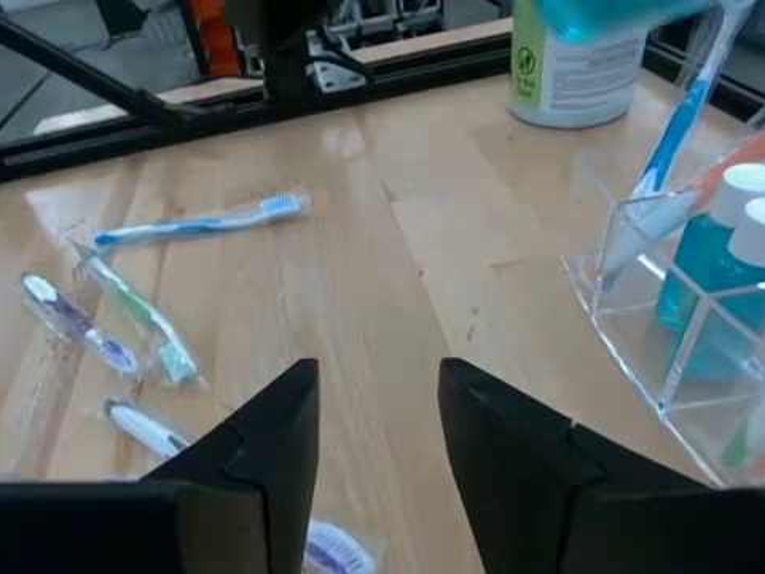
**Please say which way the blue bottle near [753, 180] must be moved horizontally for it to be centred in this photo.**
Left

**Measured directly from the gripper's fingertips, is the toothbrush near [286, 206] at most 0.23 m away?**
Nope

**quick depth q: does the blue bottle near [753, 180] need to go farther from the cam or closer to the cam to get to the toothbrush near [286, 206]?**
Farther

